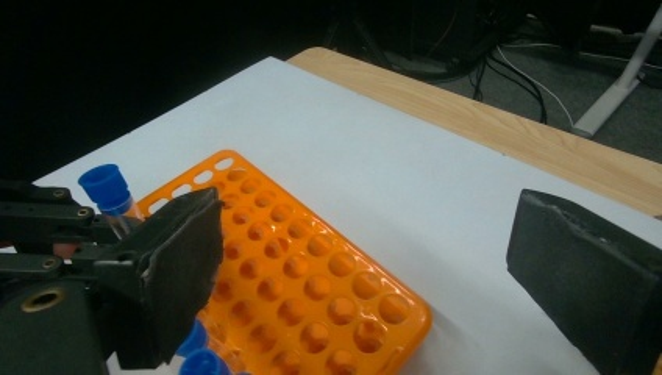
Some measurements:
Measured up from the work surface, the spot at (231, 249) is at 46 mm.
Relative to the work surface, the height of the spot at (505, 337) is 0 mm.
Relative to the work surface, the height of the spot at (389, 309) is 47 mm.
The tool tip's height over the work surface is 164 mm.
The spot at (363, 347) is 46 mm above the work surface.
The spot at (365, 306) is 49 mm above the work surface.
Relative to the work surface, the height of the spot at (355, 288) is 47 mm.
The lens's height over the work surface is 251 mm.
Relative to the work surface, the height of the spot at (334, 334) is 49 mm.
